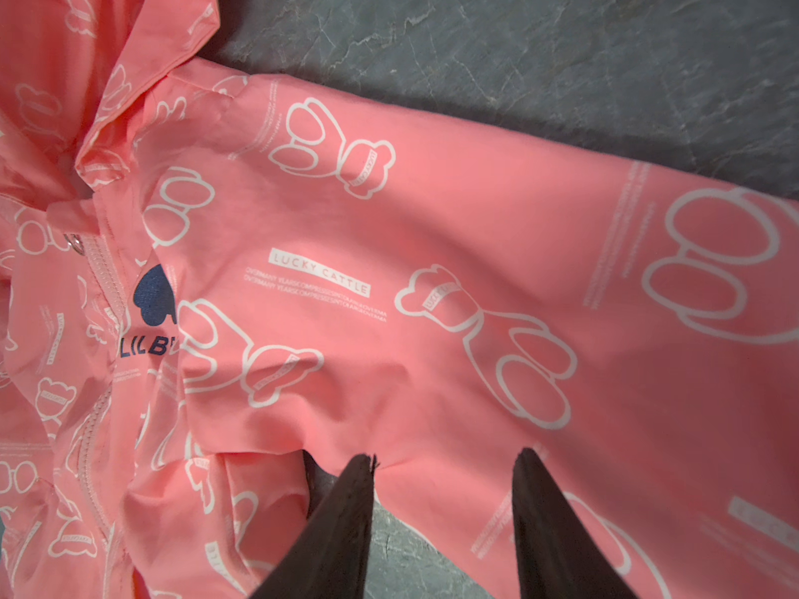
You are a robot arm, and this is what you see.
Determine the vertical component, in the gripper camera image, of the pink jacket's offset from the gripper's pointing line. Answer in millimeters.
Answer:
32 mm up
What left-right shift would put the TCP in line with the pink jacket in millimeters?
Answer:
35 mm left
Fingertips to the navy bear logo: how far in millimeters?
Answer:
222 mm
The pink jacket: still ahead of the fingertips after they advance 30 mm in the direction they face? True or false?
Answer:
true
